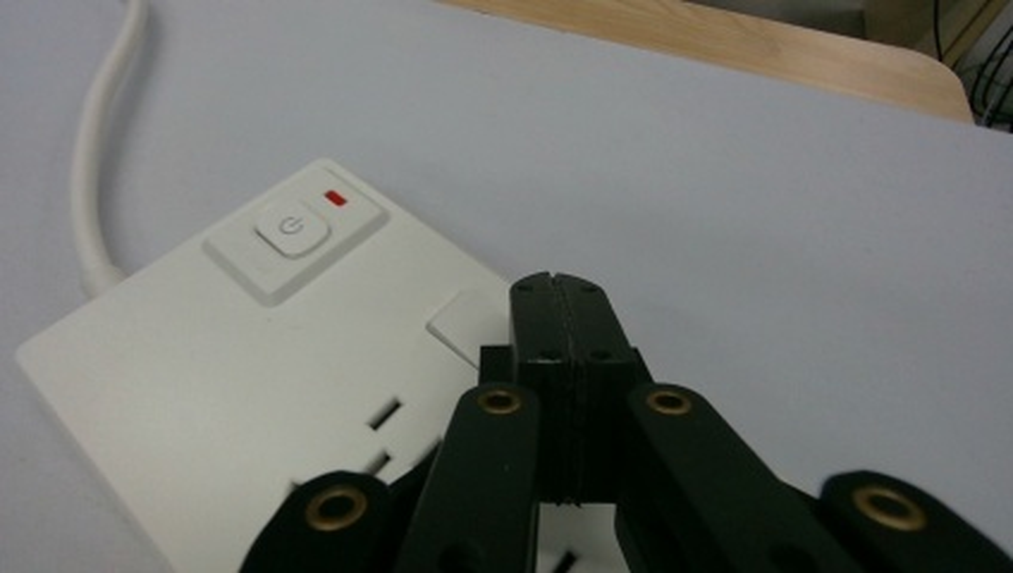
Is the power button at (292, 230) more than 0.9 inches in width? Answer in JSON.
Answer:
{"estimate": false}
Tell me whether the power strip needs to go down or up in the image to reach the power button. Answer in JSON.
Answer:
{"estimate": "up"}
